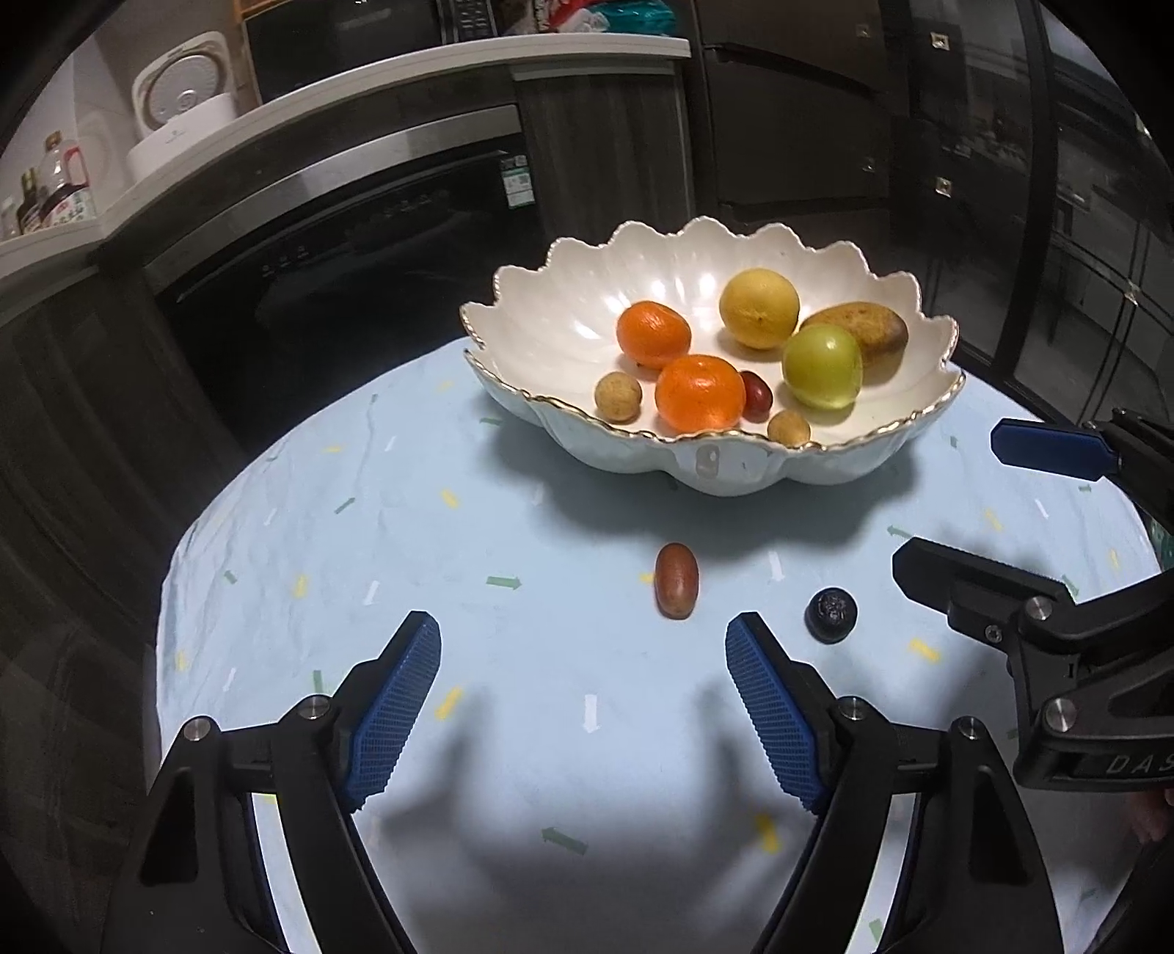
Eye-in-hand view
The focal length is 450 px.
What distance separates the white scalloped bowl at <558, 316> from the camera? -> 29.7 cm.
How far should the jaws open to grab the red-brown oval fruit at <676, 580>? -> 1.9 cm.
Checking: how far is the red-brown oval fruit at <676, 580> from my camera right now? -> 16.9 cm.
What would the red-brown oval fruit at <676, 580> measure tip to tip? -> 3.1 cm.
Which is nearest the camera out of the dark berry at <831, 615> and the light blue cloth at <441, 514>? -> The dark berry.
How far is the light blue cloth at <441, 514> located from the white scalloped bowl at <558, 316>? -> 16.3 cm.
